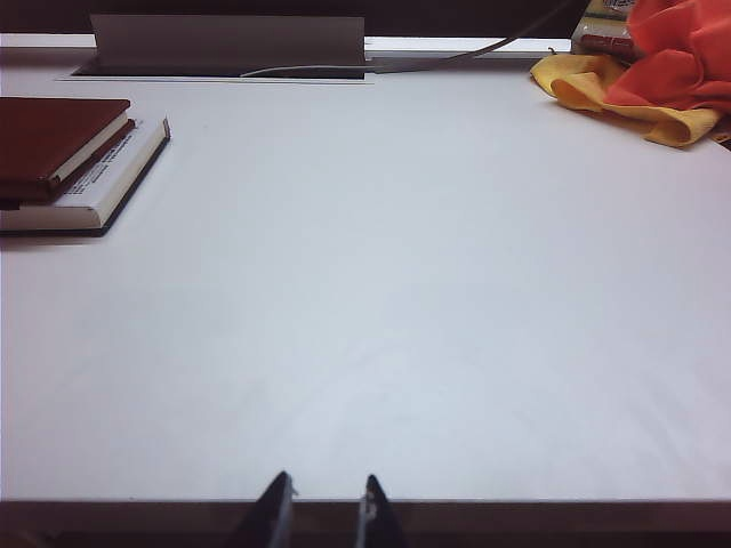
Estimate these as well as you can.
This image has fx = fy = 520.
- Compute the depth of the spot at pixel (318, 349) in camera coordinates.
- Around 27.8 centimeters
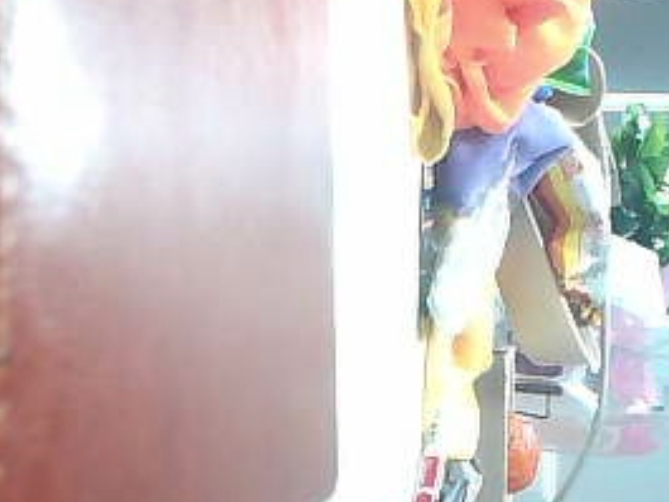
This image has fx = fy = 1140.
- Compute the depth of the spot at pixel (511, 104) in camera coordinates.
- Around 87.6 centimeters
